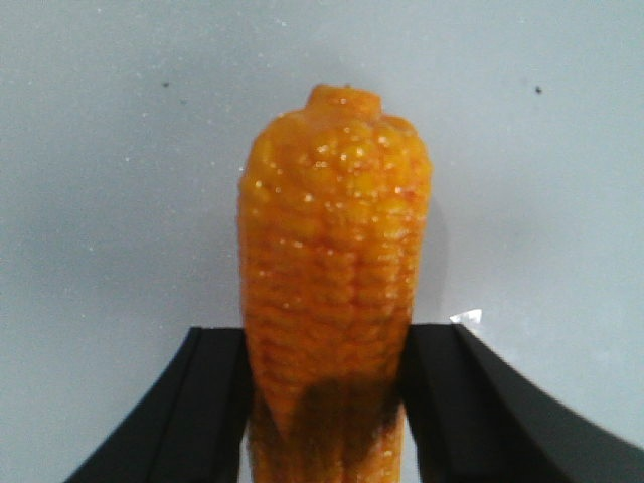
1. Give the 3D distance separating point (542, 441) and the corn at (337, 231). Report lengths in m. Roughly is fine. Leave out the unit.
0.05
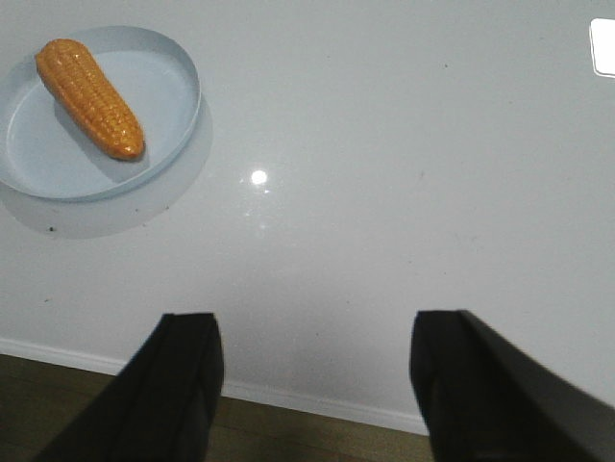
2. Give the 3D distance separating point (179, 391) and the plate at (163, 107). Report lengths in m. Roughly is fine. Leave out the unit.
0.37
